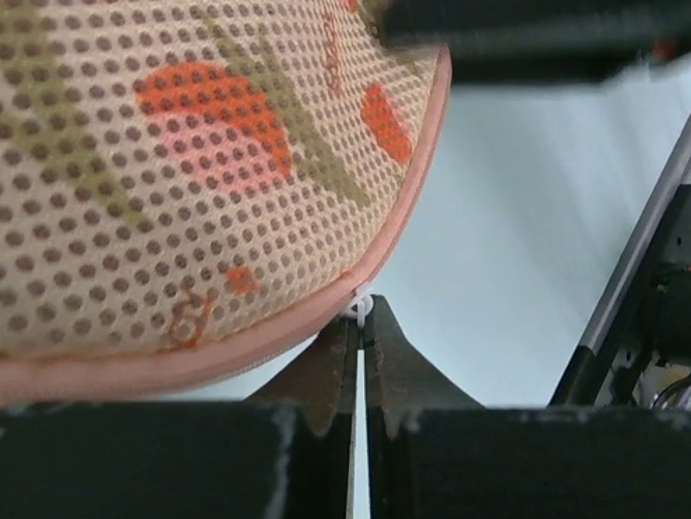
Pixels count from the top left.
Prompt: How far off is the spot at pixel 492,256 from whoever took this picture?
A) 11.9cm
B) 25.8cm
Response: B)

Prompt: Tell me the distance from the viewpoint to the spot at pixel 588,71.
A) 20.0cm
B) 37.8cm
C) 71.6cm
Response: A)

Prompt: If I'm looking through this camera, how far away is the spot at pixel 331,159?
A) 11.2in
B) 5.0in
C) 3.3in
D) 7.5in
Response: B)

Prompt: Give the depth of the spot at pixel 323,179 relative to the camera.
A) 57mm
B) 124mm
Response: B)

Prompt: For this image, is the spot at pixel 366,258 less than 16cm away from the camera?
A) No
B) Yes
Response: B)

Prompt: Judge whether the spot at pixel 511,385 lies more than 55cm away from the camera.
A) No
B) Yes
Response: A)

